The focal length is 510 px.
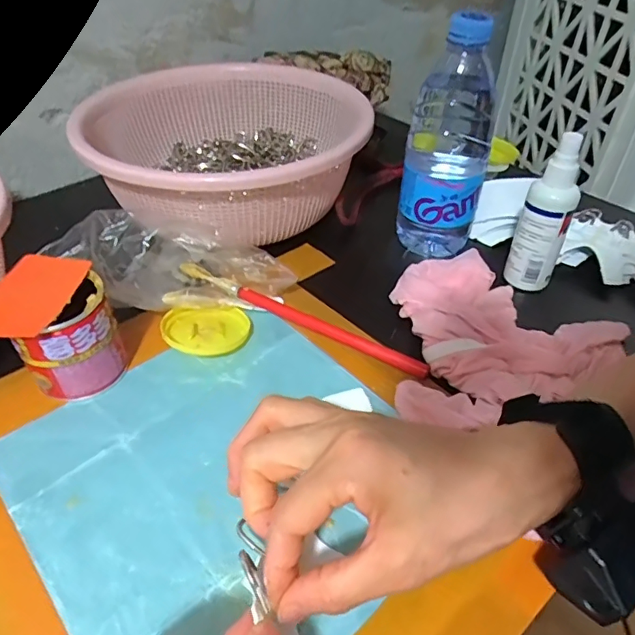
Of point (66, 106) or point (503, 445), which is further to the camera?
point (66, 106)

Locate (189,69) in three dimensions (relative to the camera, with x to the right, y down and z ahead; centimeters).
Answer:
(-14.8, -28.7, 59.0)

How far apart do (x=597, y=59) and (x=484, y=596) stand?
731mm

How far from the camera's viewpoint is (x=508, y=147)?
625 millimetres

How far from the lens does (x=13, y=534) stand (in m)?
0.288

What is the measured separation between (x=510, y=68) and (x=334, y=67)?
0.438 metres

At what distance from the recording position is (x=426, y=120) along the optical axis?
44.6cm

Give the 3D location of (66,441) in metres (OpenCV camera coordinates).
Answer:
(-0.164, 0.081, 0.333)

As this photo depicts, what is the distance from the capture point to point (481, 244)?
1.674 feet

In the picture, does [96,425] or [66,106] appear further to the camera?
[66,106]

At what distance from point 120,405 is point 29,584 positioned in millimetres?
119

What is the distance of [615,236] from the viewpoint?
1.530ft

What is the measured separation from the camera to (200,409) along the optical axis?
35.3 centimetres

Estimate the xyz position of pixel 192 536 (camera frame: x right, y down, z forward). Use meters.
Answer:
(-0.070, 0.123, 0.287)

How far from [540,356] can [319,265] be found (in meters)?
0.214

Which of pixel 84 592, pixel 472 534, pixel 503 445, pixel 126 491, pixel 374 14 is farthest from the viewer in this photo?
pixel 374 14

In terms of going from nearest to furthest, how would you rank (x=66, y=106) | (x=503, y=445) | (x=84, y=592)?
(x=503, y=445) → (x=84, y=592) → (x=66, y=106)

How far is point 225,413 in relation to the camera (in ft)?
1.149

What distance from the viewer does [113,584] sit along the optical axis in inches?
10.56

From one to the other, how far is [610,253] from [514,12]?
0.621m

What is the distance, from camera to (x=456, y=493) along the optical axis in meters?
0.207

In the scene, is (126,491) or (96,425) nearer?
(126,491)

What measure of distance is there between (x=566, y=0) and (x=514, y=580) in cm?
81.9
